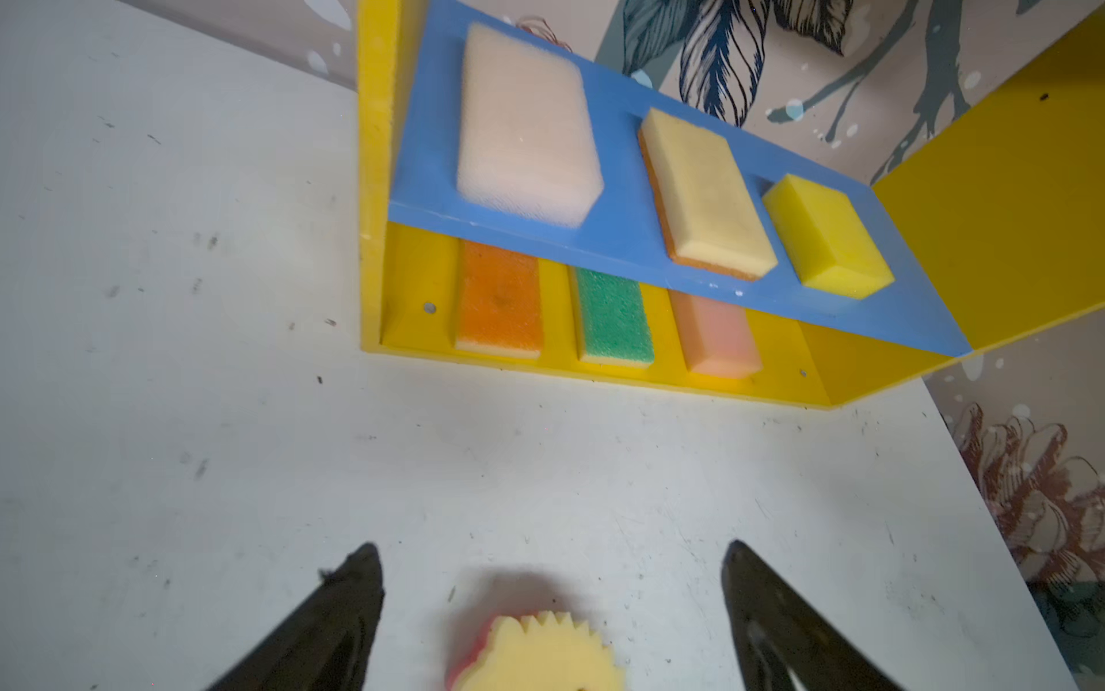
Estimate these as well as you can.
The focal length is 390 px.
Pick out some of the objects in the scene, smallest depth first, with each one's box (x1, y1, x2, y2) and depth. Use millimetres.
- white sponge: [457, 22, 604, 228]; 191 mm
- yellow scalloped sponge: [447, 612, 624, 691]; 211 mm
- yellow and blue shelf: [358, 0, 1105, 408]; 222 mm
- beige sponge: [638, 109, 778, 281]; 237 mm
- yellow sponge: [763, 174, 894, 299]; 270 mm
- orange sponge: [455, 241, 544, 359]; 309 mm
- green sponge: [570, 268, 654, 368]; 348 mm
- pink sponge: [669, 291, 763, 379]; 381 mm

